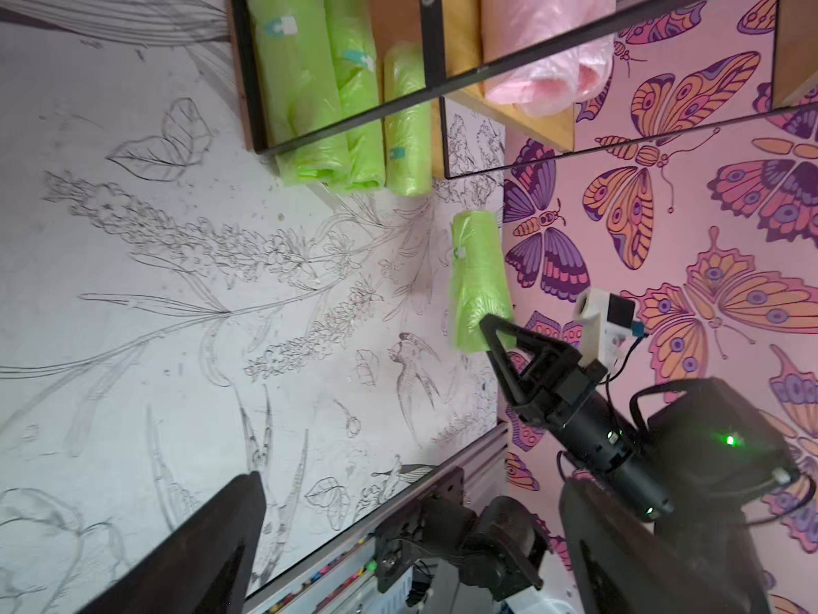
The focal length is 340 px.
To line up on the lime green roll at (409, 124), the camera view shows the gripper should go up.
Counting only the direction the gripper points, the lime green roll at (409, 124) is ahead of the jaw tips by 32.6 cm.
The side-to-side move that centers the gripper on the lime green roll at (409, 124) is 0.6 cm left.
